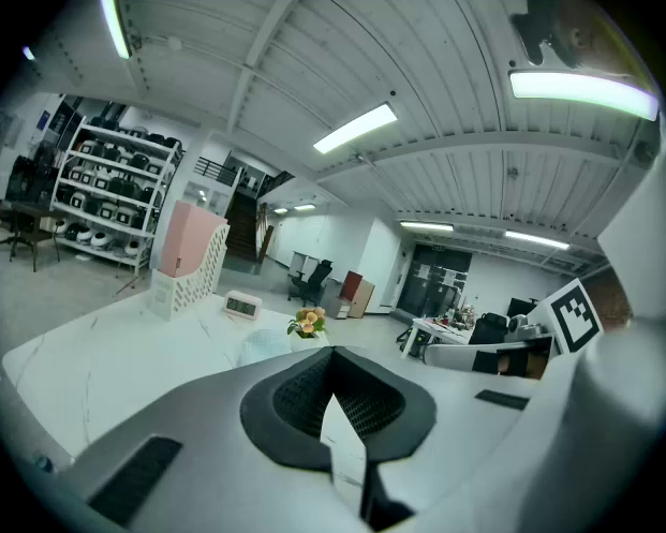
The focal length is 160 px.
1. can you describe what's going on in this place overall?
it's a big indoor workspace with a white ribbed ceiling and bright strip lights. there's a white table up close with a file holder, a small device and some flowers, plus a loaded shelving rack on the left. further back you can see office chairs, a cluttered desk and a staircase.
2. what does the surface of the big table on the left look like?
white with grey marble-like veins
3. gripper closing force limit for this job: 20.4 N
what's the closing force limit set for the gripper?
the gripper's closing force limit is 20.4 N.
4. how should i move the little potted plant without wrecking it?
hold the pot, not the flowers
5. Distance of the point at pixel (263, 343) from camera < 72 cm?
yes
